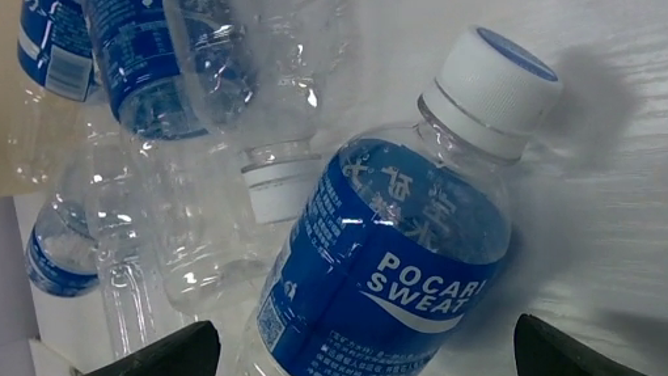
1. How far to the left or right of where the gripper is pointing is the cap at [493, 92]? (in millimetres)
34 mm to the right.
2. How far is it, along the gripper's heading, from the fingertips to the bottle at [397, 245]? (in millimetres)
10 mm.
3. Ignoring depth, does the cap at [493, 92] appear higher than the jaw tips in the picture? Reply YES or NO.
YES.
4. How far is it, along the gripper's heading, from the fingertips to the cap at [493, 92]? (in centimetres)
3.8 cm.
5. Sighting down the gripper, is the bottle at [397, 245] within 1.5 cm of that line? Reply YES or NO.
NO.
